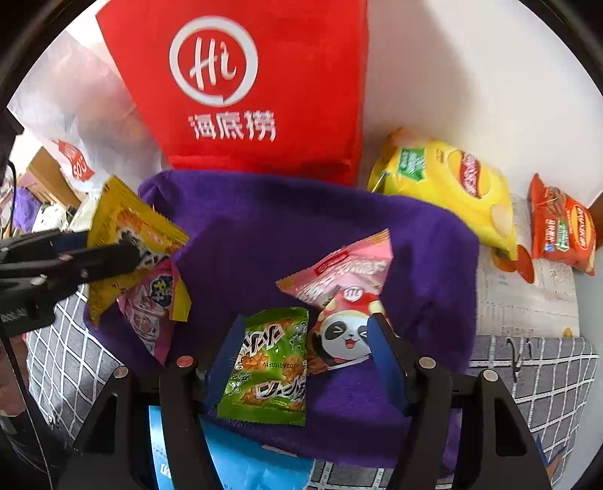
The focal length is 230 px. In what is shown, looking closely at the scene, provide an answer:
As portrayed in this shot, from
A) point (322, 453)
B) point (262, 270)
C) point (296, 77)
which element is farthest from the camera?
point (262, 270)

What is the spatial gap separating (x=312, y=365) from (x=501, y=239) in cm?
22.3

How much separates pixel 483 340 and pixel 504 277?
0.278 feet

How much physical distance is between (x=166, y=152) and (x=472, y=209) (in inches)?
13.70

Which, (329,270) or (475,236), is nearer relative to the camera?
(329,270)

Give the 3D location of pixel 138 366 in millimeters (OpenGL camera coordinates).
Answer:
(-135, -88, -134)

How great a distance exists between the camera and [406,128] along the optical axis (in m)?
0.227

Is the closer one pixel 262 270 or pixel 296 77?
pixel 296 77

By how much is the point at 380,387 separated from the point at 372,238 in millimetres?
107

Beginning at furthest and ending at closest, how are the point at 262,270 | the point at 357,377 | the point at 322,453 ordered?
1. the point at 262,270
2. the point at 357,377
3. the point at 322,453

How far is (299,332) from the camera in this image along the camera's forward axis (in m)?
0.134

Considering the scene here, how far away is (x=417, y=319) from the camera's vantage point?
165 millimetres

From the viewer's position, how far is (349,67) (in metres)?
0.106

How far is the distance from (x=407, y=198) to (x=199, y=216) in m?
0.213

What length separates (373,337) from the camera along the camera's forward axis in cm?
10.5

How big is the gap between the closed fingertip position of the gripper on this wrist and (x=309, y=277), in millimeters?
29

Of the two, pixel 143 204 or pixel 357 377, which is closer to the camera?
pixel 143 204

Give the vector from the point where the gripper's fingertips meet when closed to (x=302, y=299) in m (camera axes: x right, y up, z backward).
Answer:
(-0.004, 0.009, -0.019)

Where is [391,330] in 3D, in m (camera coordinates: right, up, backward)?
(0.037, -0.033, -0.094)

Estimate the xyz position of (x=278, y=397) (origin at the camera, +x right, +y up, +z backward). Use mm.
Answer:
(-17, -83, -119)

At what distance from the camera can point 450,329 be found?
5.45 inches

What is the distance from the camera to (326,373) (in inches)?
6.05

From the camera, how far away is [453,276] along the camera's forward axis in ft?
0.518

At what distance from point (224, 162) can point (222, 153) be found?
0.012 m

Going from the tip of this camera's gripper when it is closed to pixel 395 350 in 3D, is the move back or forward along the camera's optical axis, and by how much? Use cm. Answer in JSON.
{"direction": "back", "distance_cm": 4.8}

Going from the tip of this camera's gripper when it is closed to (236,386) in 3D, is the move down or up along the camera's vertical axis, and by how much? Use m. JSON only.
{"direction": "down", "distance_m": 0.037}

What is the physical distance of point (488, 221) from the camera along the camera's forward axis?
0.182m
